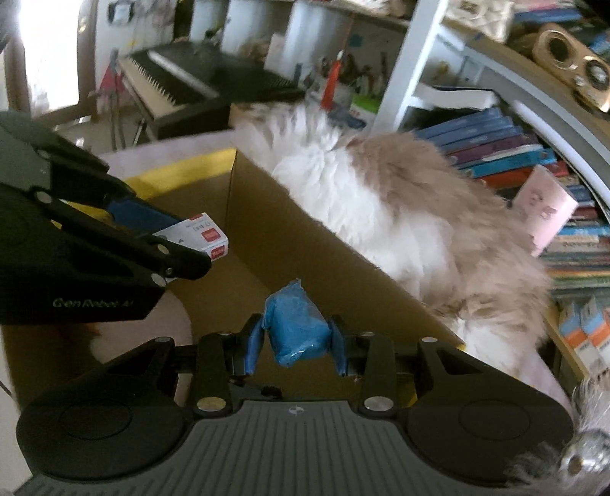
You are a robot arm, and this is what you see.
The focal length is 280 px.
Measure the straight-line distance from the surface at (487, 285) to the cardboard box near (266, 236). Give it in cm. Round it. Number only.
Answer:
22
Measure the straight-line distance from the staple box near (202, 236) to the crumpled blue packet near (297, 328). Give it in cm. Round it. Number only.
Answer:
9
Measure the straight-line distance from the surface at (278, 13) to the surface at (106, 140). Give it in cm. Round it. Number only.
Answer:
166
